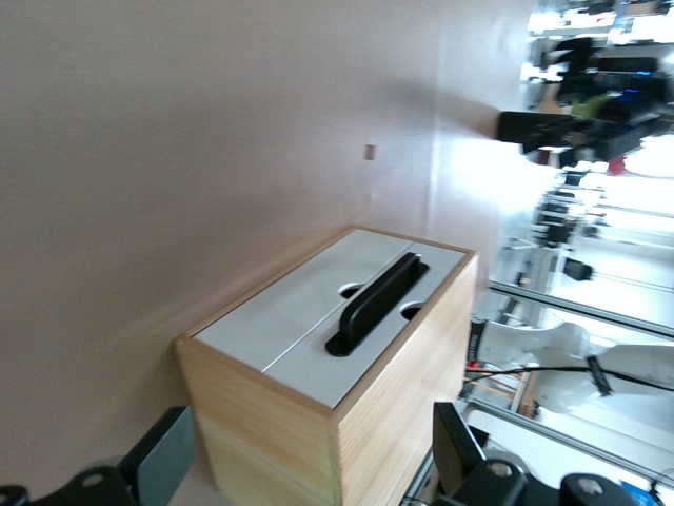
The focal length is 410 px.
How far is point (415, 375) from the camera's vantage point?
44.6cm

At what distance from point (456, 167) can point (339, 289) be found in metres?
0.659

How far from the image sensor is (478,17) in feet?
3.001

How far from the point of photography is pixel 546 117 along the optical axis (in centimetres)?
116.0

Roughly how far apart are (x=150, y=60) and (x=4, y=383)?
0.902ft

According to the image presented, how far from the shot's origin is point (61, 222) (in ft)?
1.013

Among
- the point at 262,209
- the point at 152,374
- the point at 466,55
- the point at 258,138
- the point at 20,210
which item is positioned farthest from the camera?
the point at 466,55

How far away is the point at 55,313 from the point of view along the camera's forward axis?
1.047ft

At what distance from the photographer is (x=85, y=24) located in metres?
0.293

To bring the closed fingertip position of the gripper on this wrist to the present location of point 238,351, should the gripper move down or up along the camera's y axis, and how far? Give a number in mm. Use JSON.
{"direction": "down", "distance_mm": 30}

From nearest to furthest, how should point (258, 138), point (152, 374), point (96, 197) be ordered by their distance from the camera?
1. point (96, 197)
2. point (152, 374)
3. point (258, 138)

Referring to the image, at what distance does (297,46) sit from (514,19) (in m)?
0.966

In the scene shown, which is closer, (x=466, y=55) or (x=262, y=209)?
(x=262, y=209)

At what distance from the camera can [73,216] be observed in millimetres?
314

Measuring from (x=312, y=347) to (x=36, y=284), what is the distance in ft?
0.763

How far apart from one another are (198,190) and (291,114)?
6.20 inches

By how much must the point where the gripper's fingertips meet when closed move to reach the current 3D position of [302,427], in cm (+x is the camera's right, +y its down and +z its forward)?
(-2.2, 8.5, 18.8)

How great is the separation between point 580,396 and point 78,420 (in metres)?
1.438

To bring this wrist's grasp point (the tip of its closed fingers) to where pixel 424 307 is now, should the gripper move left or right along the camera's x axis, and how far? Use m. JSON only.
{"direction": "right", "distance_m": 0.103}

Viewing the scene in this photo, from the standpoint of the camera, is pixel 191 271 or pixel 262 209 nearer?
pixel 191 271

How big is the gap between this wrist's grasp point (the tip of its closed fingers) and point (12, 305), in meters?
0.264

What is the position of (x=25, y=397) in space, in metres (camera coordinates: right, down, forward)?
(-0.245, 0.109, 0.315)

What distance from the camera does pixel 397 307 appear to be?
453mm

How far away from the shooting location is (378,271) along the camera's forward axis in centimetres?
52.7

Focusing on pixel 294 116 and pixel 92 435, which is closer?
pixel 92 435

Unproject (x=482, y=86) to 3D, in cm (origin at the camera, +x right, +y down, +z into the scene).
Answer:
(37.0, -44.3, 105.3)

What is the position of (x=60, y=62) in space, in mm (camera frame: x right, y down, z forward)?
(-197, -137, 285)
